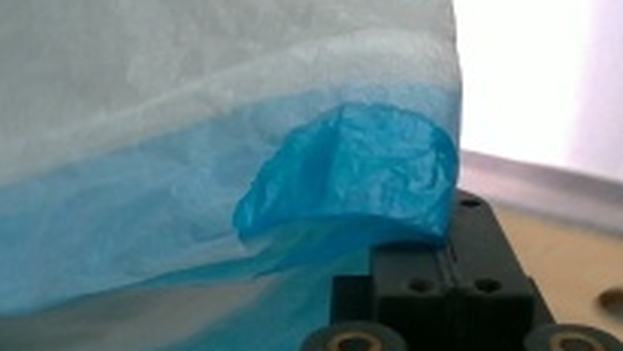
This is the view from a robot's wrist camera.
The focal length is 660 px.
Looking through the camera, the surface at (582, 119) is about 176.9 cm away.
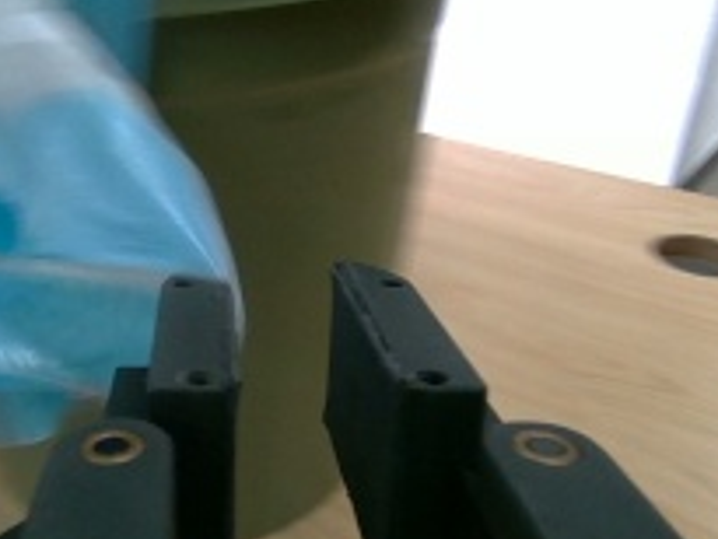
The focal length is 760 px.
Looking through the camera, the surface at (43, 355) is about 11.2 cm away.
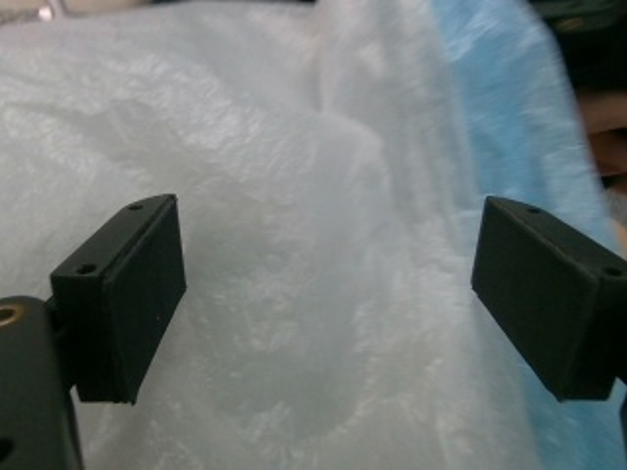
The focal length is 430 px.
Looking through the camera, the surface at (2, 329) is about 6.3 cm away.
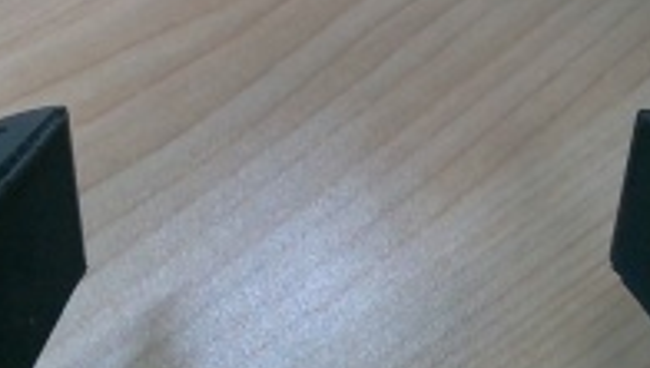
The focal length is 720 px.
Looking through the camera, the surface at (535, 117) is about 14.3 cm away.
